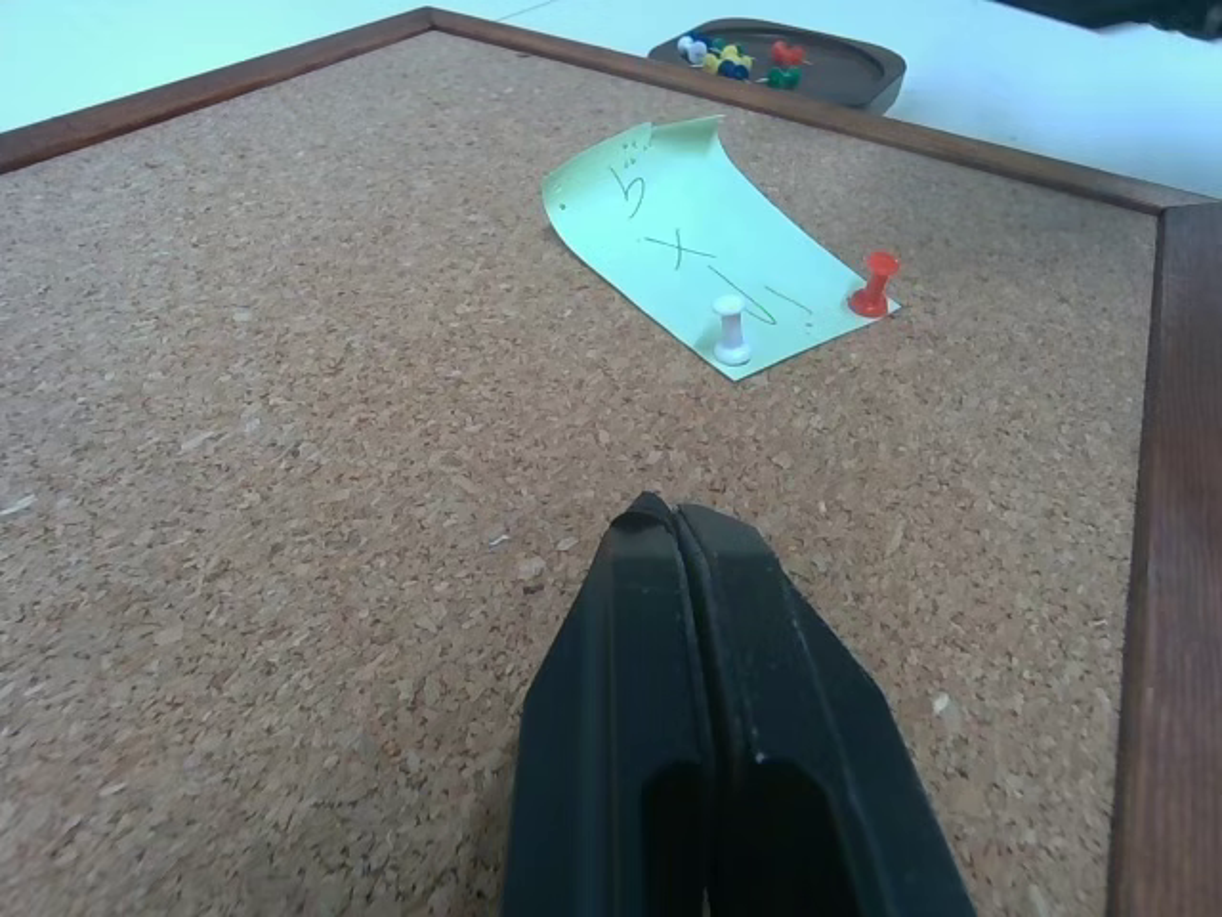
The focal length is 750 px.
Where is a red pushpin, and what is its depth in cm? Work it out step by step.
Location: (879, 281)
Edges: (866, 315), (880, 252)
Size in pixels = sqrt((880 - 866)^2 + (315 - 252)^2) = 65 px
Actual size ≈ 1.4 cm
Depth = focal length * actual size / size in pixels = 750 * 1.4 / 65 = 16.2 cm
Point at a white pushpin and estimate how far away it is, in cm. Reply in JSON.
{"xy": [732, 331], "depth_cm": 15.0}
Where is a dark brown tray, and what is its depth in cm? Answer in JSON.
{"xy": [858, 86], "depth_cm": 28.2}
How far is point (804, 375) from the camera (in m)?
0.146
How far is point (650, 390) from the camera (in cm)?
14.0
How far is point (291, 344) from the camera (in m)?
0.143
